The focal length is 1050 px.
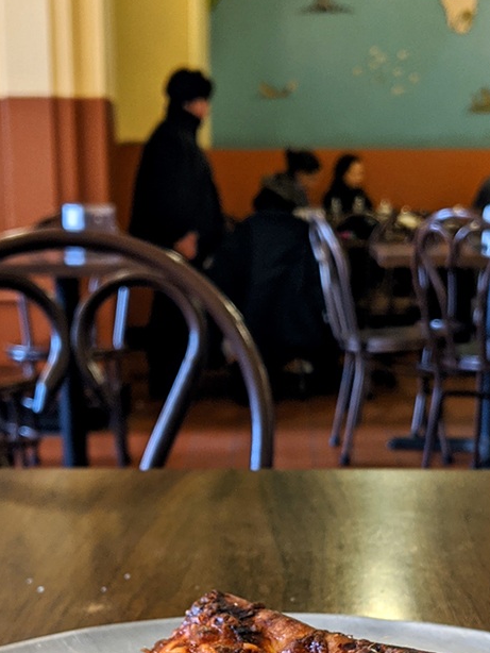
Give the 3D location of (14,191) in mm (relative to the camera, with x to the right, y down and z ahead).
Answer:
(-1064, -615, 4922)

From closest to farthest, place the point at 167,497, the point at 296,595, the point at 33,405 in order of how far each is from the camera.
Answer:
the point at 296,595, the point at 167,497, the point at 33,405

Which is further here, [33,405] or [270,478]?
[33,405]

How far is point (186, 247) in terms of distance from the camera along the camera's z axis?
5.73 m

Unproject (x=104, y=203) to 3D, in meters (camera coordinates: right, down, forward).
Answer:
(-0.66, -0.57, 5.02)

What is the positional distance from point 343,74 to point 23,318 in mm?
4224

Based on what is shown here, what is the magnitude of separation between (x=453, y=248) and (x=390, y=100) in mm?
4346

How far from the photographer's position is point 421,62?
7.96 meters

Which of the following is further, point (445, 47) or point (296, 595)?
point (445, 47)

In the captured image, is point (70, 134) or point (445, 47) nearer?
point (70, 134)

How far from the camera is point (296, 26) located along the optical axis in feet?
26.0

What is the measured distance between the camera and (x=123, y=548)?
2.71 ft

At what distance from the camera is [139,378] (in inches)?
254

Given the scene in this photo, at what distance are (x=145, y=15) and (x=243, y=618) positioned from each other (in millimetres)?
6661

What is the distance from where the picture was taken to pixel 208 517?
0.91 metres

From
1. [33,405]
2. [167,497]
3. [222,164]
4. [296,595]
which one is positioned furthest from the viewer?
[222,164]

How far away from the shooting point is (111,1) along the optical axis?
583cm

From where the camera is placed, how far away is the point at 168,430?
4.70 feet

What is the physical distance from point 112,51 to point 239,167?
7.10 feet

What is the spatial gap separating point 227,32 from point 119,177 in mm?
1769

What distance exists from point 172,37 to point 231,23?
3.84 ft

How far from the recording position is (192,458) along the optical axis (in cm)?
435

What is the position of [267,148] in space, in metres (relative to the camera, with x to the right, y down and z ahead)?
(0.17, -1.32, 8.00)
